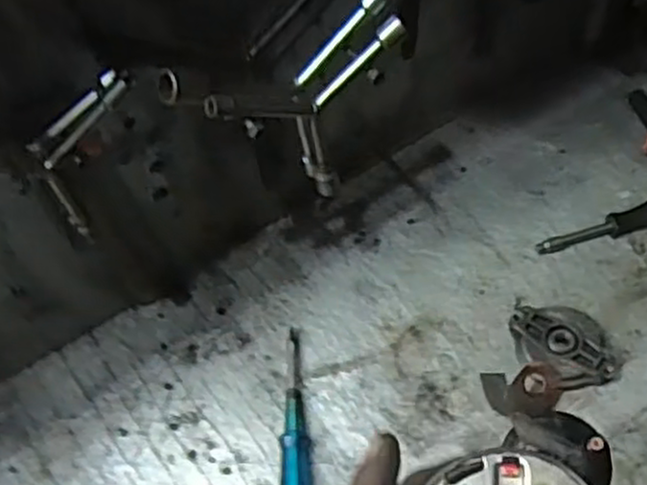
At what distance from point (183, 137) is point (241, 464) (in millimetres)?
254

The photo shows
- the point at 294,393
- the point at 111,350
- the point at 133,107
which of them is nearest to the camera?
the point at 133,107

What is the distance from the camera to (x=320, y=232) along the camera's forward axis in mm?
716

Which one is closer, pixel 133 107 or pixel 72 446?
pixel 133 107

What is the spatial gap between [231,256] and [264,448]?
18.8 cm

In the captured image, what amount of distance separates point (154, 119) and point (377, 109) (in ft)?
0.724

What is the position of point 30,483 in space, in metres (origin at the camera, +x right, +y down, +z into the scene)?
(-0.224, 0.187, 0.605)

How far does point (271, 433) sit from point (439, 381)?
142mm

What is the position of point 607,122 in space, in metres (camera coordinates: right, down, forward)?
(0.287, -0.121, 0.746)

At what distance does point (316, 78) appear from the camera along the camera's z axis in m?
0.510

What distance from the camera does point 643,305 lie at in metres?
0.631

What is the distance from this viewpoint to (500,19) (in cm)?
68.7

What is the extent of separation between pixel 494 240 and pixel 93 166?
34.6cm

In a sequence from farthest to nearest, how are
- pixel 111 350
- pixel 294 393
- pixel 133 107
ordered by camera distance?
pixel 111 350
pixel 294 393
pixel 133 107

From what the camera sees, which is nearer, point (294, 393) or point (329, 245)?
point (294, 393)

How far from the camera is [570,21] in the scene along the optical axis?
0.736m

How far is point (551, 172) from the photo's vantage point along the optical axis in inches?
28.38

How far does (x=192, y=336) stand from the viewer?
665 millimetres

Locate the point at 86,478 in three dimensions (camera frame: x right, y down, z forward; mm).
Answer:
(-182, 184, 605)

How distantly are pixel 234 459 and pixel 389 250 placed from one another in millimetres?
229

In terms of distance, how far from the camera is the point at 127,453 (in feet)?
2.006

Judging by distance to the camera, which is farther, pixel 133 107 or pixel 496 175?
pixel 496 175

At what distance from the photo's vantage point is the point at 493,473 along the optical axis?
0.267 meters
